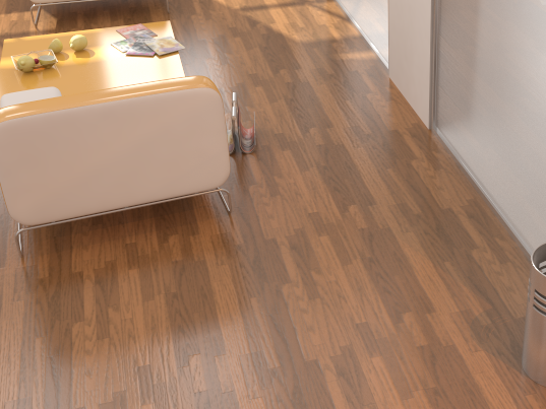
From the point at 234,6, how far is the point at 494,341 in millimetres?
3856

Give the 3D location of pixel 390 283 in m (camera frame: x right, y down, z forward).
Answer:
(0.47, 0.31, 3.55)

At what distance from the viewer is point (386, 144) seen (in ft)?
14.9

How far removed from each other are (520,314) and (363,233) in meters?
0.81

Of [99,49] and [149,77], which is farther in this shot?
[99,49]

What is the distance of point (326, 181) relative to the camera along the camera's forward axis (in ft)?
14.0

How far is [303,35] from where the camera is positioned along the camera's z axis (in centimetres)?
586

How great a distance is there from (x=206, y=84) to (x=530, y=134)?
4.31 ft

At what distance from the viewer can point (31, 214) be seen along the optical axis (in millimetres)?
3764

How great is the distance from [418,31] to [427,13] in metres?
0.20

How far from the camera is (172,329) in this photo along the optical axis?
11.2ft

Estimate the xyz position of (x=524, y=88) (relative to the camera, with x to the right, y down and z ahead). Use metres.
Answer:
(0.97, -0.45, 3.40)

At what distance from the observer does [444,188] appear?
413 centimetres

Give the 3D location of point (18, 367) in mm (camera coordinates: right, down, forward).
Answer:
(-894, 579, 3319)

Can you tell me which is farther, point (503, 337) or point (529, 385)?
point (503, 337)

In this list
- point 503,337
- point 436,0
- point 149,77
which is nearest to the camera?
point 503,337

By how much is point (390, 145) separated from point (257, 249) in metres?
1.07

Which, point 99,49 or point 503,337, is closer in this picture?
point 503,337

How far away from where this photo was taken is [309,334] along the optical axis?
333cm

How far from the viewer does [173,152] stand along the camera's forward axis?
12.5 ft

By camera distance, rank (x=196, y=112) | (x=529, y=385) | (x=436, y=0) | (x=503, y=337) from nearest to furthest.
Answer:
1. (x=529, y=385)
2. (x=503, y=337)
3. (x=196, y=112)
4. (x=436, y=0)

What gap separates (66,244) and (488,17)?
2025 millimetres

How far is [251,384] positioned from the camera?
10.3 ft
